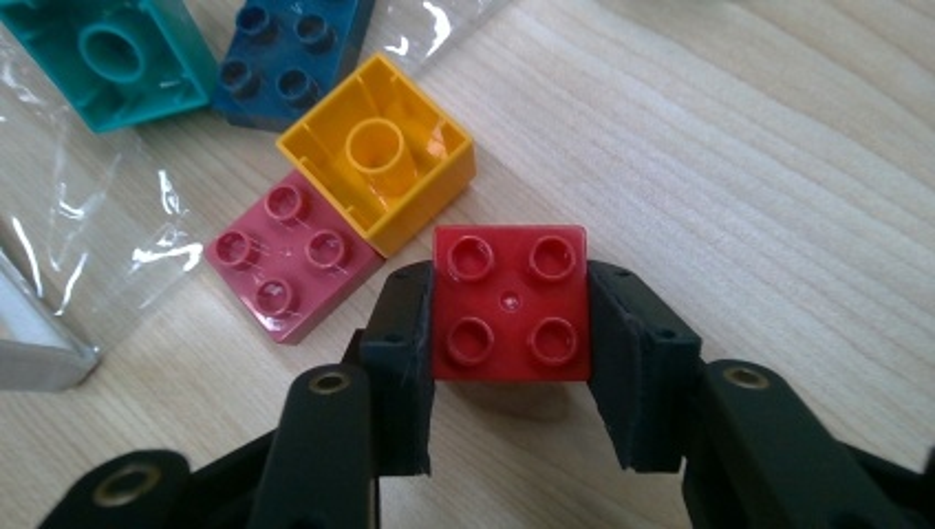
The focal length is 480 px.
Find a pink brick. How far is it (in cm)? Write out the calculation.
Position in the image: (287, 265)
Edge pixels: (248, 211), (334, 306)
Size in pixels = √((334 - 248)² + (306 - 211)²) = 128 px
True size ≈ 3.1 cm
Depth = focal length · true size / size in pixels = 480 · 3.1 / 128 = 11.6 cm
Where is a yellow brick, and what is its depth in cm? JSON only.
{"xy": [380, 148], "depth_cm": 11.0}
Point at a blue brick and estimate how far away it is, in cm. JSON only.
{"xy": [294, 49], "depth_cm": 12.4}
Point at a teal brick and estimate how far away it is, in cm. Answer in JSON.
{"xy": [113, 54], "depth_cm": 11.5}
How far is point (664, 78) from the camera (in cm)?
12.7
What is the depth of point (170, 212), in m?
0.129
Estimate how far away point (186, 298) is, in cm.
12.4
